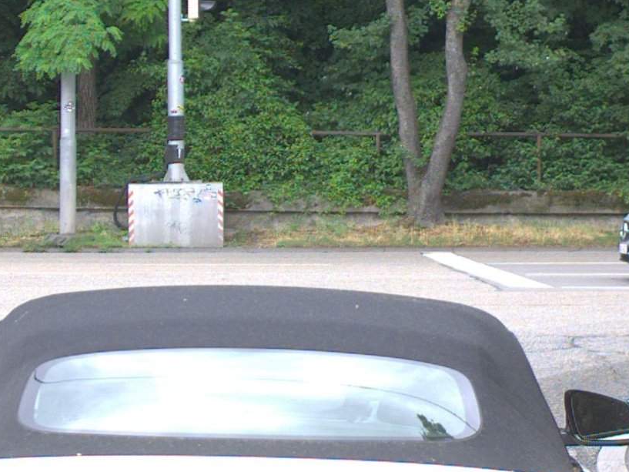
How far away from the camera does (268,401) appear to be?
16.1 ft

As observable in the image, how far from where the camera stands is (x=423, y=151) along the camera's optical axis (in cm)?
4044

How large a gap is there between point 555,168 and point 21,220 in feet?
27.4

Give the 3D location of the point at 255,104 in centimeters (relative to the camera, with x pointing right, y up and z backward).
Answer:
(-92, 205, -4115)

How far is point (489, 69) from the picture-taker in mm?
39617

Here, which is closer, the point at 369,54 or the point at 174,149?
the point at 174,149

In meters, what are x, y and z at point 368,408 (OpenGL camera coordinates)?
(0.11, -0.35, -5.33)

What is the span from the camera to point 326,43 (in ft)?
146

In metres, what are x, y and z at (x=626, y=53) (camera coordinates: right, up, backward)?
(5.14, 2.99, -43.56)

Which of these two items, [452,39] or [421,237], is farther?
[452,39]

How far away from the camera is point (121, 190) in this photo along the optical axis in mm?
40848

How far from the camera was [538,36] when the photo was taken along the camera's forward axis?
40.4 meters

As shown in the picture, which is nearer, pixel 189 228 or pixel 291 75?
pixel 189 228

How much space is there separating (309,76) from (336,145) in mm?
2880

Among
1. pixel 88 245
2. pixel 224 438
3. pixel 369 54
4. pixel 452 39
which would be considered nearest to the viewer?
pixel 224 438

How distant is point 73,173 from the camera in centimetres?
4087

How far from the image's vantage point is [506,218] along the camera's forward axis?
40832mm

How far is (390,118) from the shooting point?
4165 cm

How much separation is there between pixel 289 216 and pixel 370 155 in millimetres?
1645

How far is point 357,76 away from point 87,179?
5284mm

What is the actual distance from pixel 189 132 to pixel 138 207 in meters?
1.42

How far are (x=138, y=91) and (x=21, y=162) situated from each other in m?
2.46

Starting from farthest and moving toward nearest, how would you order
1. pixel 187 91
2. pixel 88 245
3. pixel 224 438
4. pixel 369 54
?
pixel 369 54
pixel 187 91
pixel 88 245
pixel 224 438
